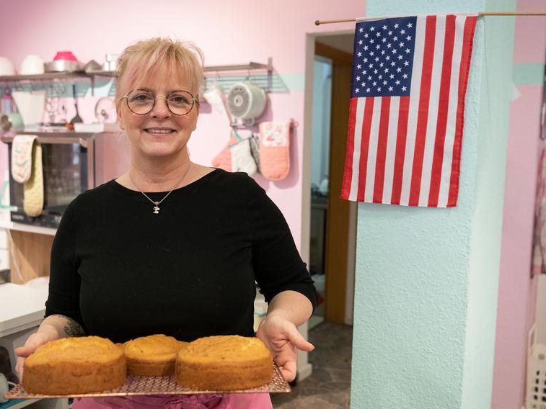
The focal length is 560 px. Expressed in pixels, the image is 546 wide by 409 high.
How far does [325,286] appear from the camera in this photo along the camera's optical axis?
4.84 metres

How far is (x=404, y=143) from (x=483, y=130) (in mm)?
256

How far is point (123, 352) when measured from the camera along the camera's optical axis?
3.71ft

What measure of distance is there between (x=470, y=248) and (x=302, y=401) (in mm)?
1940

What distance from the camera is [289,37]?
3378mm

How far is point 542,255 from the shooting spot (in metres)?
2.98

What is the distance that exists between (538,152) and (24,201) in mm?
3197

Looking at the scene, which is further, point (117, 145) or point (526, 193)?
point (117, 145)

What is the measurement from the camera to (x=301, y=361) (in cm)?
364

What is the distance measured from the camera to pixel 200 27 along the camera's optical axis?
3.71m

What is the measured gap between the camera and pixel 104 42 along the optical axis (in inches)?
166

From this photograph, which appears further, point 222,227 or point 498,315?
point 498,315

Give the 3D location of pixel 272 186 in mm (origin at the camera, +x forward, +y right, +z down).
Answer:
(3541, -5, -112)

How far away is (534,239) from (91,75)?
3.26m

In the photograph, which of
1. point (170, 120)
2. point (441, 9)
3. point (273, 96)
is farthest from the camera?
point (273, 96)

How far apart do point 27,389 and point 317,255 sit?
14.1ft

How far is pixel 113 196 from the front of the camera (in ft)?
4.35

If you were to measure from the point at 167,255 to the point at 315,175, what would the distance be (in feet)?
15.2

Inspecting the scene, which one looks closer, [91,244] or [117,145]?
[91,244]

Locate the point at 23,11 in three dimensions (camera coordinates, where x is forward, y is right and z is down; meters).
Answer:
(4.67, -2.10, -1.63)

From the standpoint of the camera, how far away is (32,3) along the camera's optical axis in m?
4.60

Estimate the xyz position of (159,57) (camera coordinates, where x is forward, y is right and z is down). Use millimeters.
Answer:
(1222, -249, -323)

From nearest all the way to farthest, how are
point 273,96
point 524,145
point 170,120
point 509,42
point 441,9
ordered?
point 170,120, point 441,9, point 509,42, point 524,145, point 273,96
